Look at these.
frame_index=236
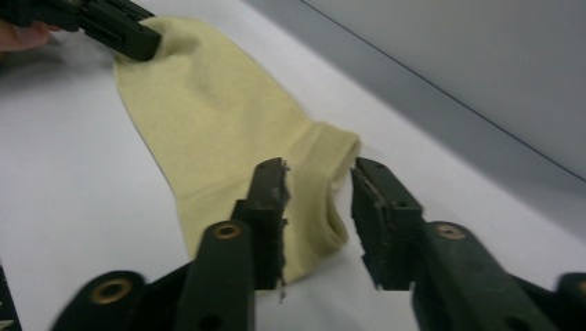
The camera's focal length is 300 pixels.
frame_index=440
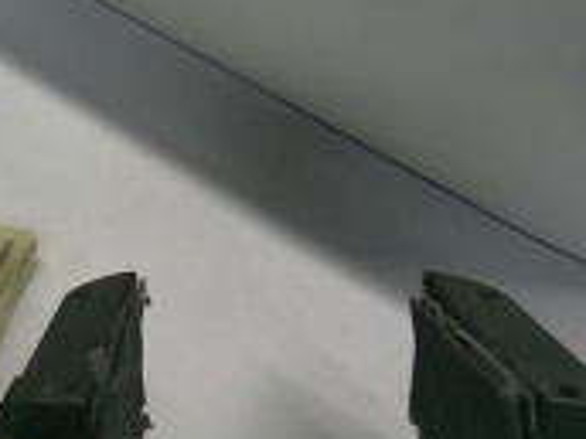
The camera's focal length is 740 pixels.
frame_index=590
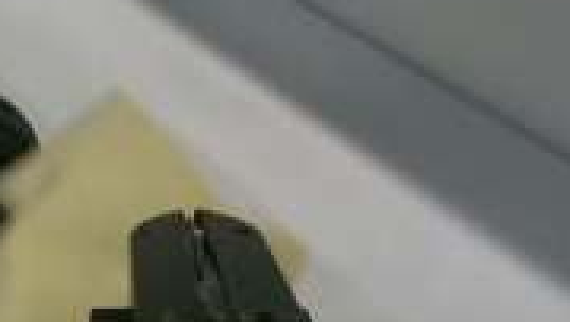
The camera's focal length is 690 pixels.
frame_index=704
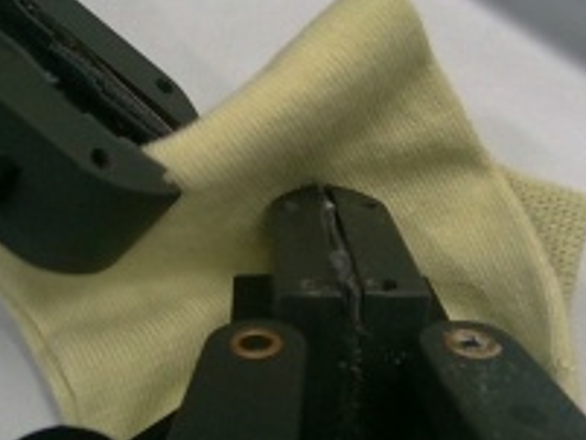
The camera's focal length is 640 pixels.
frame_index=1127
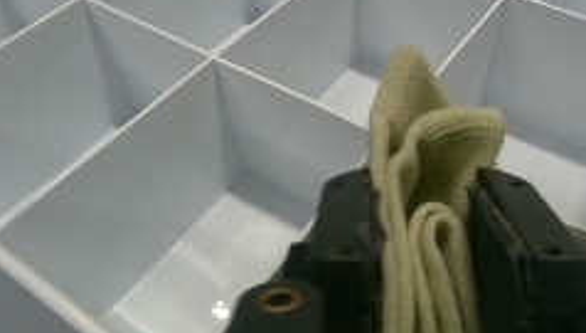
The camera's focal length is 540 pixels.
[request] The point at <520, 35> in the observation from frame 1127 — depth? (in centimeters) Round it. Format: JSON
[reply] {"estimate_cm": 18}
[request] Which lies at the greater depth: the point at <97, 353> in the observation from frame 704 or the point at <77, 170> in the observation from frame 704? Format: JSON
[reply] {"estimate": "point at <97, 353> in the observation from frame 704"}
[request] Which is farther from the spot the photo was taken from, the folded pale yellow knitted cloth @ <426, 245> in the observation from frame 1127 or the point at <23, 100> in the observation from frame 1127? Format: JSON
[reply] {"estimate": "point at <23, 100> in the observation from frame 1127"}
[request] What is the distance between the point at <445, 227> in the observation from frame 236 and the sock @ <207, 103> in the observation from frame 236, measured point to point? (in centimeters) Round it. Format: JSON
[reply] {"estimate_cm": 15}
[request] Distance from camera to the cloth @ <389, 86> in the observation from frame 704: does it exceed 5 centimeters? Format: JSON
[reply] {"estimate": true}
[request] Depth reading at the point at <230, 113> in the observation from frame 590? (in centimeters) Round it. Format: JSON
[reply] {"estimate_cm": 18}
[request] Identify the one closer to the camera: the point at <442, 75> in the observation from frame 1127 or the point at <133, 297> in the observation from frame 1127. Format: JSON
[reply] {"estimate": "point at <442, 75> in the observation from frame 1127"}
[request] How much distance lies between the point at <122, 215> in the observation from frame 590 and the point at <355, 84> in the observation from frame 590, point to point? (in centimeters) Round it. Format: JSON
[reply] {"estimate_cm": 7}
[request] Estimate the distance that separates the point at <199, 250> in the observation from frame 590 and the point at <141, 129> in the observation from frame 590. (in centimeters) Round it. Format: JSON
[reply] {"estimate_cm": 9}
